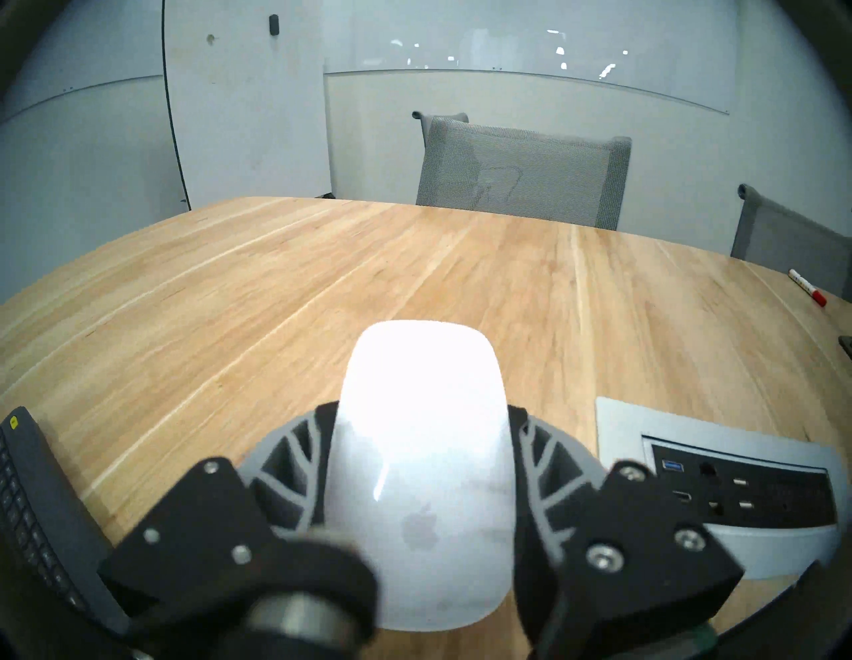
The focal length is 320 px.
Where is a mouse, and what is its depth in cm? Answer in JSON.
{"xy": [422, 438], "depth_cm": 9.7}
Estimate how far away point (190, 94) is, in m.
1.332
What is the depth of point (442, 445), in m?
0.095
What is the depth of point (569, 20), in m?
1.558
